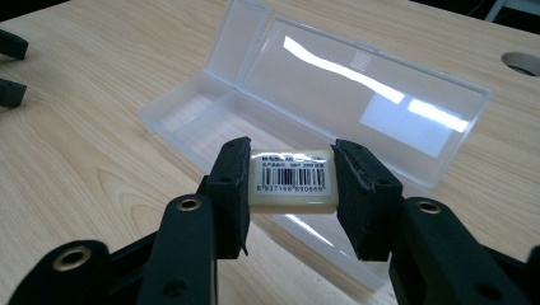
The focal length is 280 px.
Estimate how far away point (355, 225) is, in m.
0.08
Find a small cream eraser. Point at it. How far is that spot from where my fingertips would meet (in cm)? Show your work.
Where the fingertips would meet: pixel (291, 168), depth ~ 11.2 cm
Small cream eraser: pixel (293, 183), depth ~ 9.5 cm
Forward = object depth - fingertip depth = 9.5 - 11.2 = -1.7 cm
Right of the fingertips ~ -0.1 cm
Down from the fingertips ~ 0.4 cm
Distance = sqrt(forward**2 + right**2 + down**2) = sqrt((-1.7)**2 + (-0.1)**2 + 0.4**2) = 1.7 cm
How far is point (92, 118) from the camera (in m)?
0.24
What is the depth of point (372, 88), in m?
0.20
